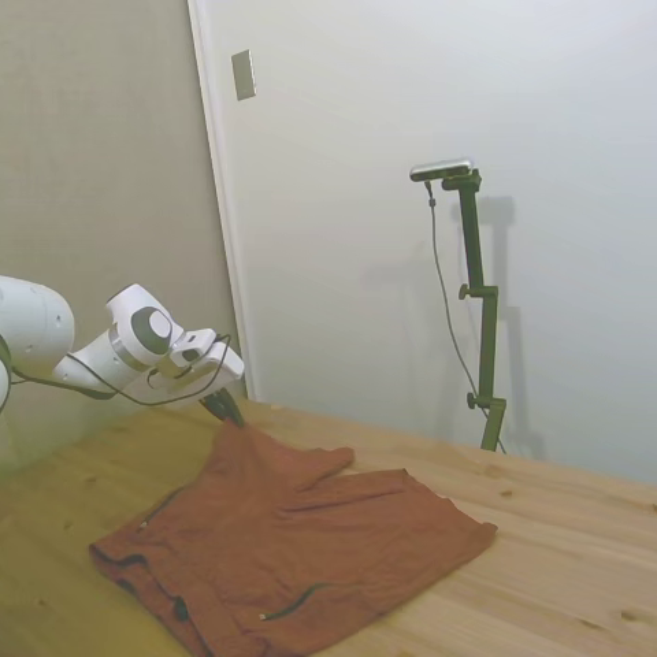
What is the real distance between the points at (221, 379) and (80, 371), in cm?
25.4
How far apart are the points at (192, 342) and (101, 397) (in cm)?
18.2
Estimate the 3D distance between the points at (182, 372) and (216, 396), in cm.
8.4
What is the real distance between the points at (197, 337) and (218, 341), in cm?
3.9
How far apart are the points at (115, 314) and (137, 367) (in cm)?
10.4
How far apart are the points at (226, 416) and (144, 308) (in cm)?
28.4
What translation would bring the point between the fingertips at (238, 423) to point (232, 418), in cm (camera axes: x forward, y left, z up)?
-1.9, 1.2, 1.4
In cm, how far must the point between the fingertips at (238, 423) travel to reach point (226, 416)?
3.3
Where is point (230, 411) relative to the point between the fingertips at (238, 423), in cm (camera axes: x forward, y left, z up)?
-2.9, 1.4, 2.9
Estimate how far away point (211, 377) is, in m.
1.00
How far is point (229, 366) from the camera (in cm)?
97.4
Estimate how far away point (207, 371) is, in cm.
100.4
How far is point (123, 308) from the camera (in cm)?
91.8
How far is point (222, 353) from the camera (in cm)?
97.6
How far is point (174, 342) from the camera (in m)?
0.98
